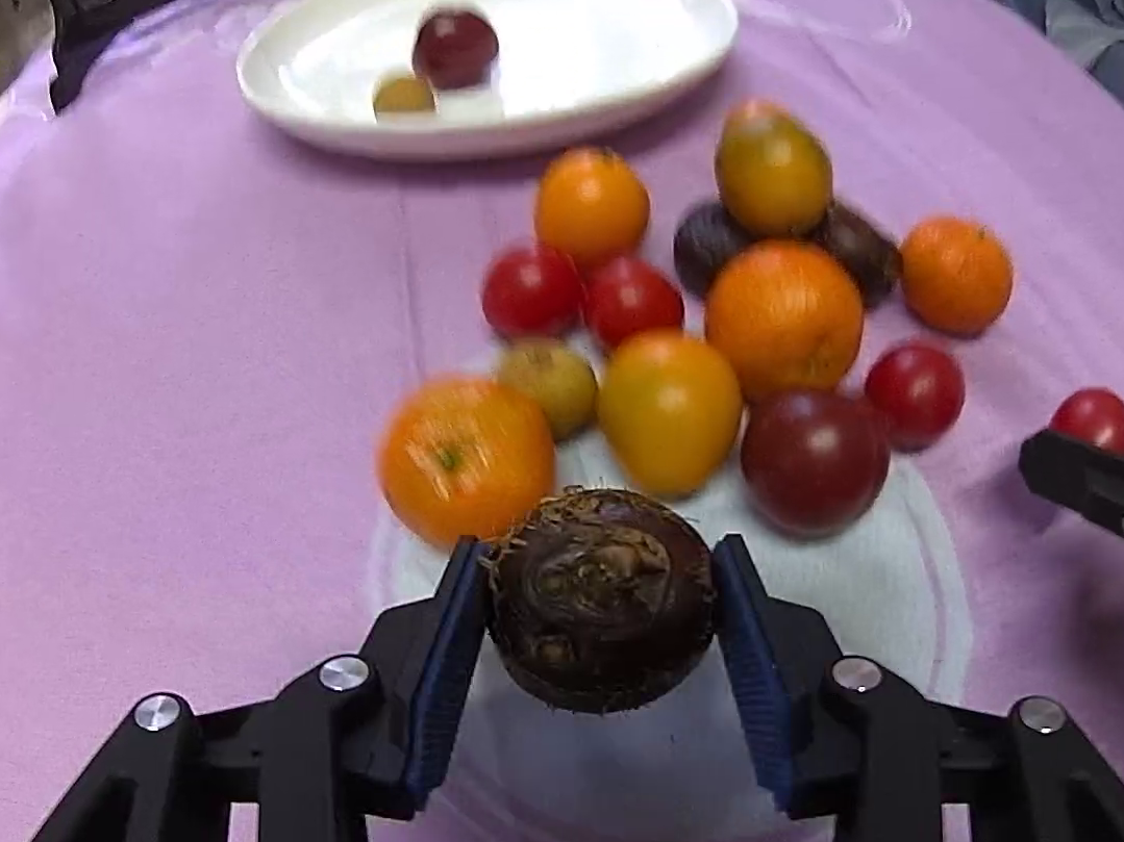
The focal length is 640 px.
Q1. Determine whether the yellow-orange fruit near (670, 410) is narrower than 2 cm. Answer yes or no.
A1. No

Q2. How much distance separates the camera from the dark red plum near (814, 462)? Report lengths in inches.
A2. About 5.6 in from the camera.

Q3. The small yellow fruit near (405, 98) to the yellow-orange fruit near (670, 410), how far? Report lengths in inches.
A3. I get 7.6 in.

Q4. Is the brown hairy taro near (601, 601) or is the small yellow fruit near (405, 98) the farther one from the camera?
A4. The small yellow fruit is the farther one.

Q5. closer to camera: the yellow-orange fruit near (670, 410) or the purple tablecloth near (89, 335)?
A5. The yellow-orange fruit is nearer the lens.

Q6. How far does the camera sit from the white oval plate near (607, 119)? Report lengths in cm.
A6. The white oval plate near (607, 119) sits about 22.9 cm away.

